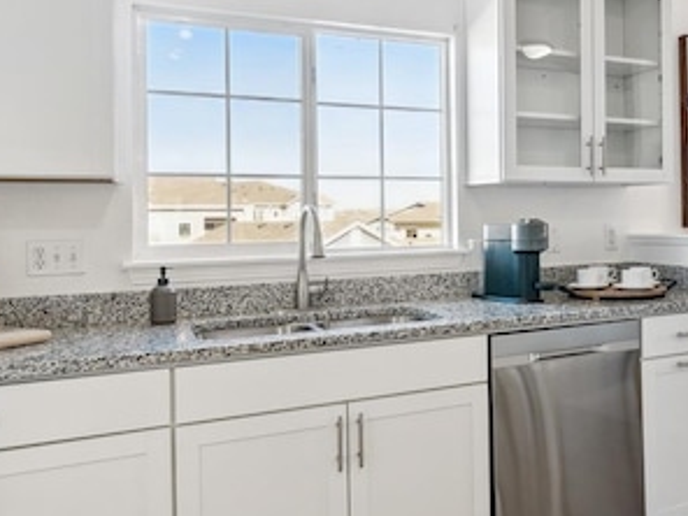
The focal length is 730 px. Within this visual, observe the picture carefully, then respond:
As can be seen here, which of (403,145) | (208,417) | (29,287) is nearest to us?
(208,417)

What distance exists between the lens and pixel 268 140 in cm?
282

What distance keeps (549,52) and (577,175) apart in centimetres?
51

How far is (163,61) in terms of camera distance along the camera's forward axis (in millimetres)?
2714

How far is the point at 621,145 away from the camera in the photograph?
2.95 metres

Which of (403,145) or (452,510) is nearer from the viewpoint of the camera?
(452,510)

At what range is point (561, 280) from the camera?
3063mm

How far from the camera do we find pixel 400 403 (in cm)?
220

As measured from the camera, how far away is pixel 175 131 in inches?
108

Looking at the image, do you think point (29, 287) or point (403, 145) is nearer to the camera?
point (29, 287)

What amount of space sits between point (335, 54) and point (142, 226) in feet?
3.15

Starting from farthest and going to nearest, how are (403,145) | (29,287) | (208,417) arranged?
(403,145)
(29,287)
(208,417)

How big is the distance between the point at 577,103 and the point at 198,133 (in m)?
1.47

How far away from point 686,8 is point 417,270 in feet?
6.32

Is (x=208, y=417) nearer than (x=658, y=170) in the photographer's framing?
Yes

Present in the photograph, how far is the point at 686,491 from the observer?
8.37 feet

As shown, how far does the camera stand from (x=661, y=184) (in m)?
3.20

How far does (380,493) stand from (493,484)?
0.39m

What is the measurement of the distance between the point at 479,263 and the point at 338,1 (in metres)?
1.18

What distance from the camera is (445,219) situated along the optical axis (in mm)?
3013

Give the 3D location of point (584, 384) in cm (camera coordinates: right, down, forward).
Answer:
(82, 43, 238)

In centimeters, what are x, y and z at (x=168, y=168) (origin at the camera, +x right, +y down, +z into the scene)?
(-59, -32, 273)

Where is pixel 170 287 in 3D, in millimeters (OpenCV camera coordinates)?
(-557, 94, 2613)
